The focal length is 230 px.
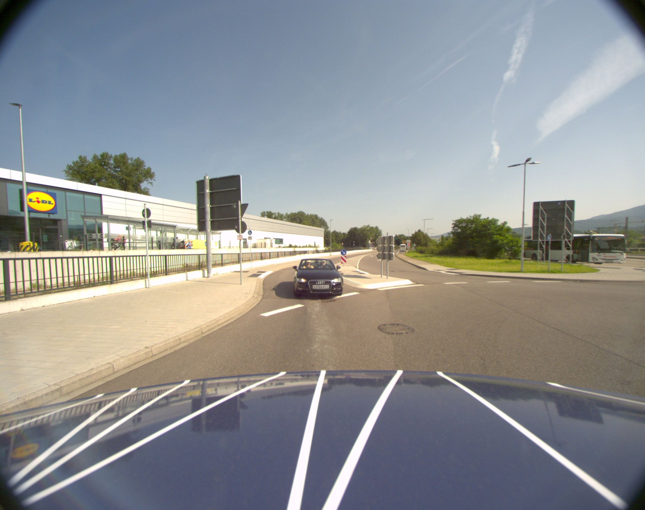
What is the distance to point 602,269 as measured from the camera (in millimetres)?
17573

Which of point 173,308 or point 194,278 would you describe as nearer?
point 173,308

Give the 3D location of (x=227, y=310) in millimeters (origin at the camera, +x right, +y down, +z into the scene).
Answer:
(-2694, 1495, 6360)

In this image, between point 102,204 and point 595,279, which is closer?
point 595,279

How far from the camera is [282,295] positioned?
911 centimetres

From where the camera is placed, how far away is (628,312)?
21.1ft

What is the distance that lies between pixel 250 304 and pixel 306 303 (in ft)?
5.98

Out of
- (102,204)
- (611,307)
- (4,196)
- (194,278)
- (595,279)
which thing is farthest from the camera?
(102,204)

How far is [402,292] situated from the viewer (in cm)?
984

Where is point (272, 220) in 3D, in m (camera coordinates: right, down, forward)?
(-12.02, -8.72, 52.63)

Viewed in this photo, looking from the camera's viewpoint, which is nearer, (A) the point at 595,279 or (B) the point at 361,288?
(B) the point at 361,288

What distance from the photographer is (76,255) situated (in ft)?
47.3

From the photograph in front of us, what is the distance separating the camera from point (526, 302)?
25.5ft

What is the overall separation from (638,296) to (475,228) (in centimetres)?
2796

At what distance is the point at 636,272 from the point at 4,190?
49.0m

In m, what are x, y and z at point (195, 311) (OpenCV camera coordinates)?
(-3.59, 1.50, 6.33)

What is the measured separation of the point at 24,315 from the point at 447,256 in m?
42.7

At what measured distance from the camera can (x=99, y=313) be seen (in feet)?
19.6

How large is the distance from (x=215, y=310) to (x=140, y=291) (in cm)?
469

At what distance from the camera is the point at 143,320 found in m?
5.45

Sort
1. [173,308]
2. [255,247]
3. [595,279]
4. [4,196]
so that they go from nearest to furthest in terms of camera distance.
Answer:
[173,308] < [595,279] < [4,196] < [255,247]

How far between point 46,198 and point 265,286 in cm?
2511

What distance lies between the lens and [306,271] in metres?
9.68
